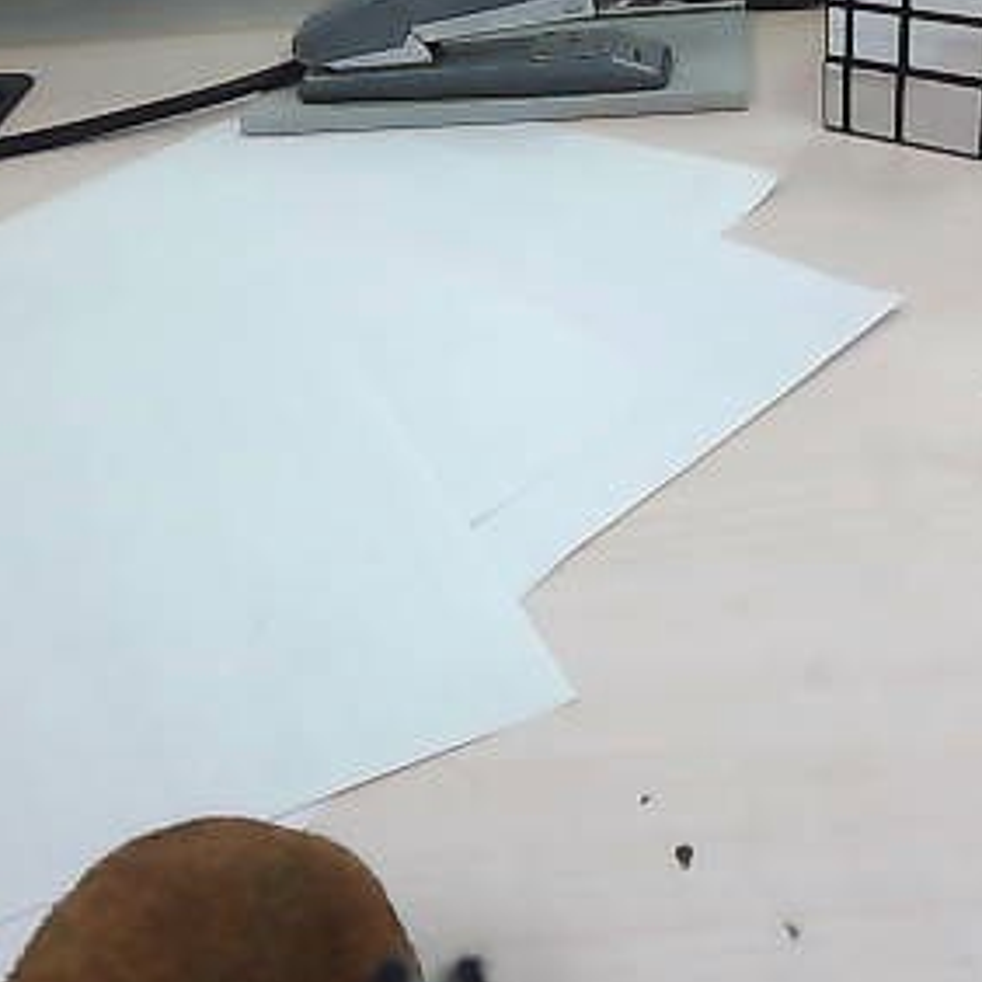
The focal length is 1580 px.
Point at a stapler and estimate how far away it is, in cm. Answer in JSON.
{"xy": [520, 29], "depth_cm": 56.1}
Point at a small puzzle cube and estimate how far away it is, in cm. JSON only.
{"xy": [945, 5], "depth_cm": 47.7}
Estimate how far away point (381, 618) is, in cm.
33.5
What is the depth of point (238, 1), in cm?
65.8
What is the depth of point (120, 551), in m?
0.36
